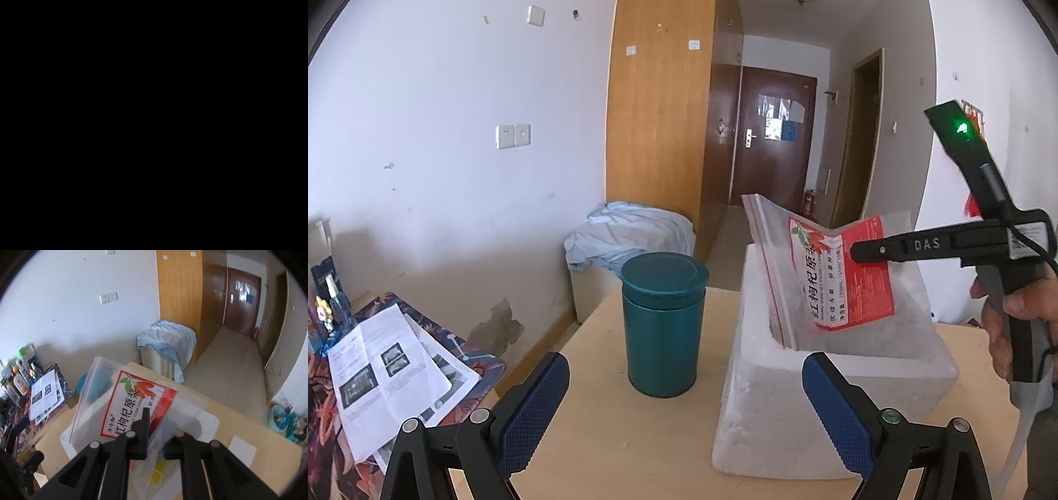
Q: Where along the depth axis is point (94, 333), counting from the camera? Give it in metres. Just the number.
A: 0.9
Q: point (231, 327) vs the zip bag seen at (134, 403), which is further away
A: point (231, 327)
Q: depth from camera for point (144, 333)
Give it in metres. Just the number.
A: 1.3
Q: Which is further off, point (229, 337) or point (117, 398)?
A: point (229, 337)
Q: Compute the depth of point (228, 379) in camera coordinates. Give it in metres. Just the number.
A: 1.4
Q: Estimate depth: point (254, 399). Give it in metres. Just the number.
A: 1.1
